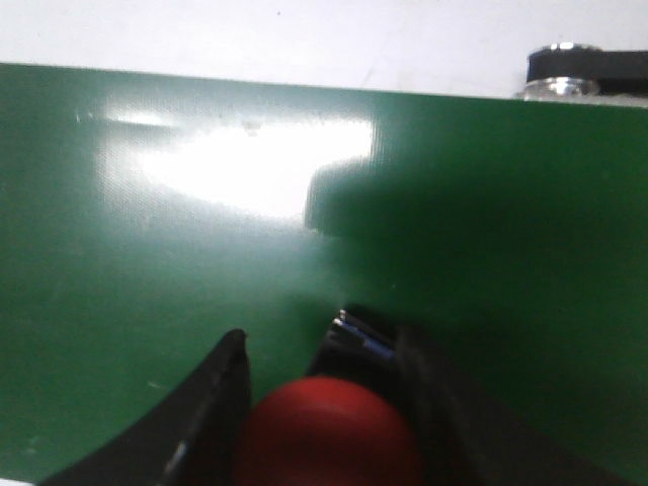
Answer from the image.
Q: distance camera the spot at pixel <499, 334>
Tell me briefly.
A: It's roughly 166mm from the lens.
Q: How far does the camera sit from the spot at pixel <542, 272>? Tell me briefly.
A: The spot at pixel <542, 272> sits about 164mm away.
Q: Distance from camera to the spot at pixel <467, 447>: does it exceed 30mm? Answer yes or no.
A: yes
